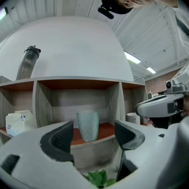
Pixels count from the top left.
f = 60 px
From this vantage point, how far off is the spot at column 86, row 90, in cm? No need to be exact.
30 centimeters
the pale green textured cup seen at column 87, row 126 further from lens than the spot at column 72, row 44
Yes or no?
no
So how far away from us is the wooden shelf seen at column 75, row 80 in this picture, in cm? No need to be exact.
17 centimeters
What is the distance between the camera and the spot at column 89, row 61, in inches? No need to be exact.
13 inches
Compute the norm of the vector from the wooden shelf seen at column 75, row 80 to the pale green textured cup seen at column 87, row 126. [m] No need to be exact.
0.15 meters
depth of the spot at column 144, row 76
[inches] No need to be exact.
133 inches
